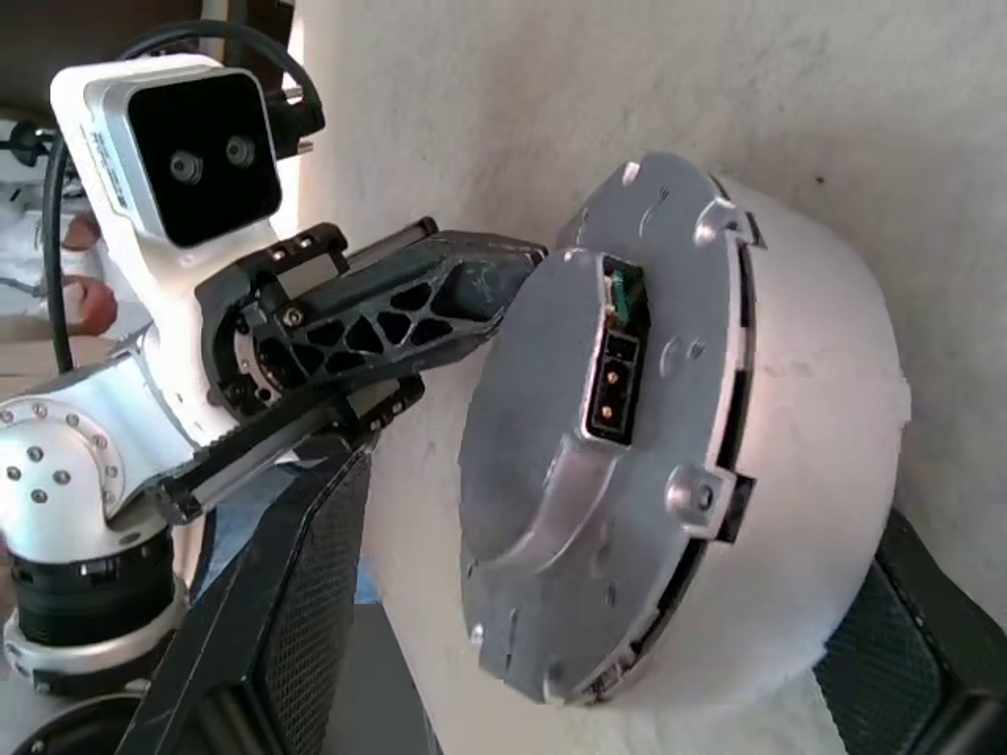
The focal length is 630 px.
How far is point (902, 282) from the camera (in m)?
0.098
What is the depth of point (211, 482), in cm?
13.3
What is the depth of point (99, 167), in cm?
15.0
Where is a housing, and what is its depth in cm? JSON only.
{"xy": [630, 474], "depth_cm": 7.6}
